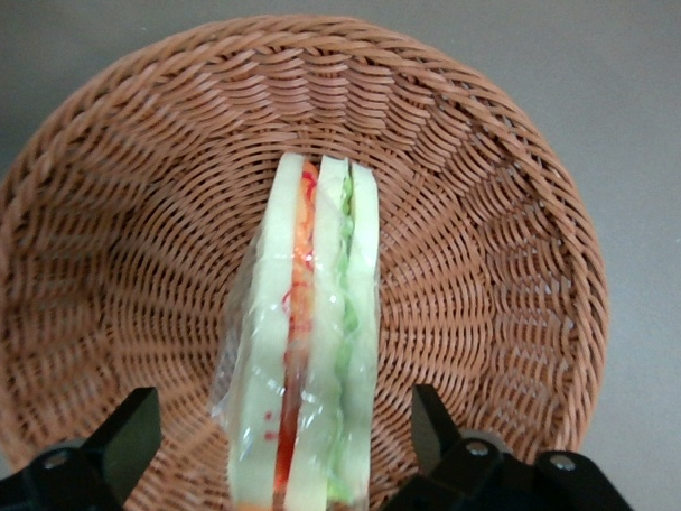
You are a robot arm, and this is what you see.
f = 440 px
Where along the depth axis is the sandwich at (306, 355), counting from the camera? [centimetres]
The sandwich at (306, 355) sits about 15.9 centimetres away.
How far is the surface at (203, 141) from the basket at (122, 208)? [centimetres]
Somewhere around 5.6 centimetres.
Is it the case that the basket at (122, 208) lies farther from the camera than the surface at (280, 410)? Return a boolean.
True
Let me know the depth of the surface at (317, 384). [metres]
I'd estimate 0.158 metres.
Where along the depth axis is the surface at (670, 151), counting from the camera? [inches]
Depth: 10.0 inches.
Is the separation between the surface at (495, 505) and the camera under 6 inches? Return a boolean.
True
